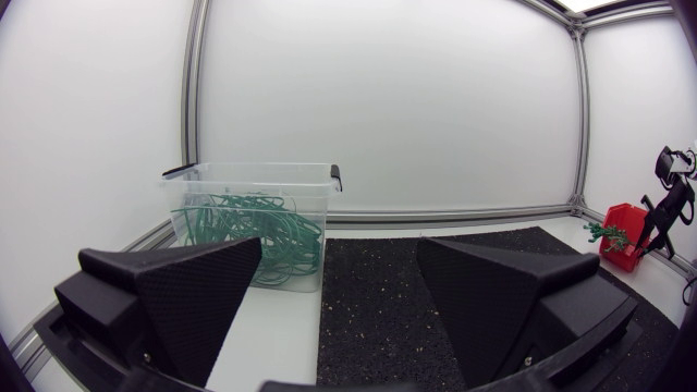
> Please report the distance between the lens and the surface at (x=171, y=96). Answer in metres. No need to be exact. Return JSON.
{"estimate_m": 0.49}
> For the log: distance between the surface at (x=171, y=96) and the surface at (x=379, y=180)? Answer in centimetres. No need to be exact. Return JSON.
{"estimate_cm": 58}
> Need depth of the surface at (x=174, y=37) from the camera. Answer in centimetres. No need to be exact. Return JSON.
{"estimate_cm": 45}
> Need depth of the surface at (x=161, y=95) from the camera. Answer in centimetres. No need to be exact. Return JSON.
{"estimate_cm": 45}
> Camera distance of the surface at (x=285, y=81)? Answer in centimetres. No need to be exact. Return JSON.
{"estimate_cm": 57}
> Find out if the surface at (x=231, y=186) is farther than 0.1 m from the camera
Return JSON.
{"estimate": true}
